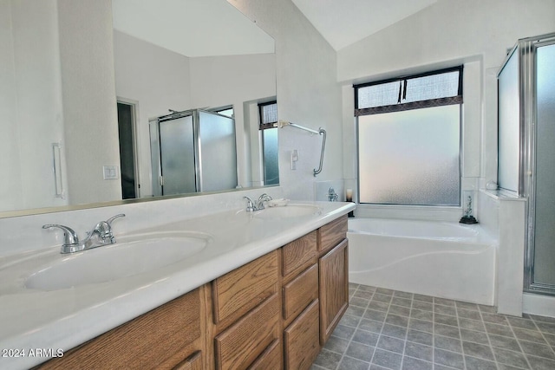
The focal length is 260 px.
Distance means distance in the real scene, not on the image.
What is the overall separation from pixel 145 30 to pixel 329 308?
1650 millimetres

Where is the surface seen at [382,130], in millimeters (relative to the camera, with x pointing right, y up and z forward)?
(1350, 700, 3340)

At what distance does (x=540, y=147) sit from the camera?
74.5 inches

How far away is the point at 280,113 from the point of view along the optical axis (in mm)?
2082

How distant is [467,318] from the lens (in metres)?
1.87

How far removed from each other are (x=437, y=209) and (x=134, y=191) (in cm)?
314

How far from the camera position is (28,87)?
782 millimetres

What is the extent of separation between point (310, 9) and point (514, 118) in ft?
6.48

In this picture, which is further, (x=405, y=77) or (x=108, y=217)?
(x=405, y=77)

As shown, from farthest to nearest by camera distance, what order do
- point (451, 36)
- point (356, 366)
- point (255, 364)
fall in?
point (451, 36), point (356, 366), point (255, 364)

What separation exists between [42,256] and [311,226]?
906mm

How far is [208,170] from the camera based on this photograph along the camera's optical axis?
4.85 ft

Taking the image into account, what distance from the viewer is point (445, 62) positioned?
2.78 m

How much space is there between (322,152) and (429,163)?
1.41 meters

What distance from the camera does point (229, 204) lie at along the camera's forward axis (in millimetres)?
1562

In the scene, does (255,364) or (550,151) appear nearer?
(255,364)

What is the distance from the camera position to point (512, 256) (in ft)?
6.21

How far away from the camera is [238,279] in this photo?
0.76m

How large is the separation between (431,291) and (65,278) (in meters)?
2.51

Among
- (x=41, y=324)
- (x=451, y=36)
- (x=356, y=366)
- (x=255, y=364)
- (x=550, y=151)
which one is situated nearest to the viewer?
(x=41, y=324)

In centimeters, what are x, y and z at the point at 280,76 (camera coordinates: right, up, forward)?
(2, 87, 209)

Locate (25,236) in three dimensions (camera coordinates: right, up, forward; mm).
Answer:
(-734, -149, 759)

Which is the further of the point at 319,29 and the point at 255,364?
the point at 319,29
